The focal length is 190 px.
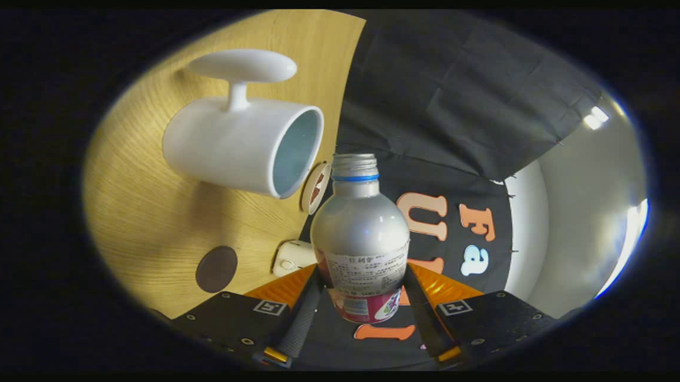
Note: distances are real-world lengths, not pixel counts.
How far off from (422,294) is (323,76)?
40.8 cm

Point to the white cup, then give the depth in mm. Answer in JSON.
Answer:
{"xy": [241, 149], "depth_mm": 81}

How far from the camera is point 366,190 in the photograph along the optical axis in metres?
0.11

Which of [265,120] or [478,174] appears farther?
[478,174]

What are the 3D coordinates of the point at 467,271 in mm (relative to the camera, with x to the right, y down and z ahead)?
(638, 470, 743)

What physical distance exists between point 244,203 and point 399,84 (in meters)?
0.72

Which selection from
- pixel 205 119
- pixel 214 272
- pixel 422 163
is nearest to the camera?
pixel 205 119

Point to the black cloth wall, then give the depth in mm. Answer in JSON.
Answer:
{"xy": [448, 95], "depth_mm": 599}

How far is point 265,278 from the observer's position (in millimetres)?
459

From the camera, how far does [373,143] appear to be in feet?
3.26

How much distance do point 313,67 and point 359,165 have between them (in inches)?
10.70

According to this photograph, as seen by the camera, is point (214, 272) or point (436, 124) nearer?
point (214, 272)

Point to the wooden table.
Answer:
[152,214]

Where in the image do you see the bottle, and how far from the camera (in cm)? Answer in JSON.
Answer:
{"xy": [359, 232], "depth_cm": 9.9}

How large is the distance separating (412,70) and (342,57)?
1.246 feet

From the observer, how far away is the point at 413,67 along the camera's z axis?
0.54 meters

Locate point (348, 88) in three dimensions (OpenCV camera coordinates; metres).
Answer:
(0.025, -0.500, 0.713)

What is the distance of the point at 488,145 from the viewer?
74.9cm

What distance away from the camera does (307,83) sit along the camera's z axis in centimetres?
27.2

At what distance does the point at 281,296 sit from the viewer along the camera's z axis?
0.09 metres

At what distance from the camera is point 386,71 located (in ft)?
1.93
